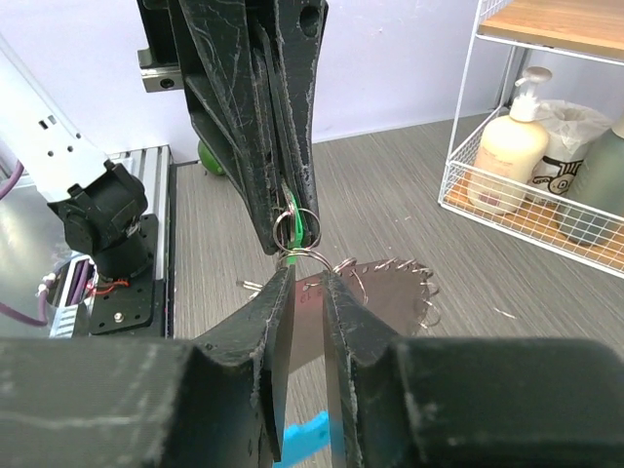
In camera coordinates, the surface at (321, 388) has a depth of 38.1 centimetres.
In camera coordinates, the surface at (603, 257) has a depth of 47.4 centimetres.
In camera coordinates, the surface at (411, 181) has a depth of 61.6 centimetres.
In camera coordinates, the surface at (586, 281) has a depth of 45.9 centimetres.
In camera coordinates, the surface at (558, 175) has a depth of 50.0 centimetres.
